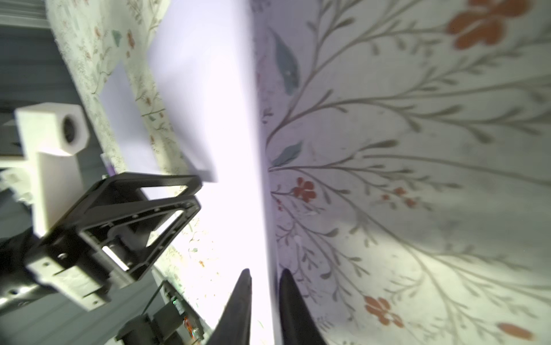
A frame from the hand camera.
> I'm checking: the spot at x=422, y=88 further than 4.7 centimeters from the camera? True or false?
True
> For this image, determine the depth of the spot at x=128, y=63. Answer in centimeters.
23.8
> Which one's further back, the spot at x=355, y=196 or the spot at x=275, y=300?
spot at x=275, y=300
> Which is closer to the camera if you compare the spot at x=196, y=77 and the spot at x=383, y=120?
spot at x=383, y=120
